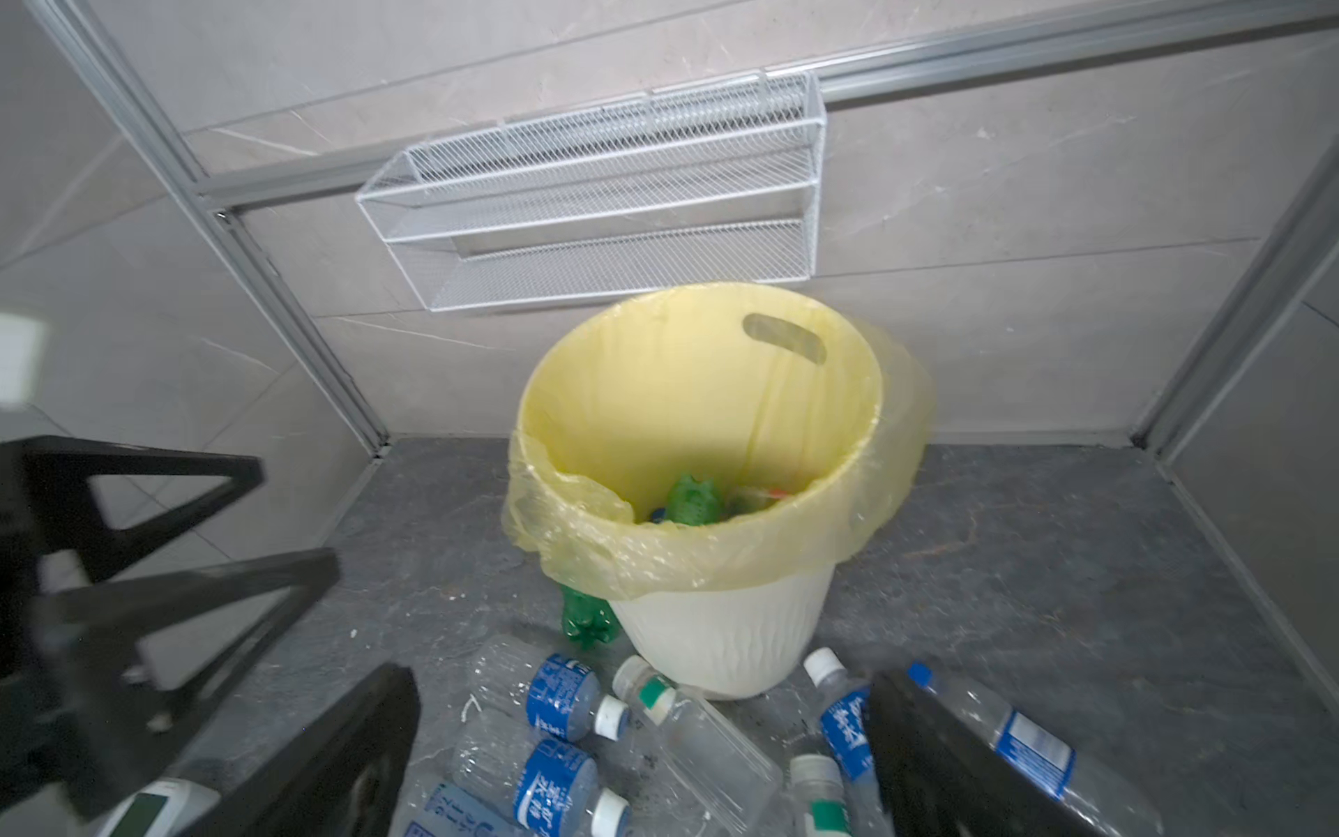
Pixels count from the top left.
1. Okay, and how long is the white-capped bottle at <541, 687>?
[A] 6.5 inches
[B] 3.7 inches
A
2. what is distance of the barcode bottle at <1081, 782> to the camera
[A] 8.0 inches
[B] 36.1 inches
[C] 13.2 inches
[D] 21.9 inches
C
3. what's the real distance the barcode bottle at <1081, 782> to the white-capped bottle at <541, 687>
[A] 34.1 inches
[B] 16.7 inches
B
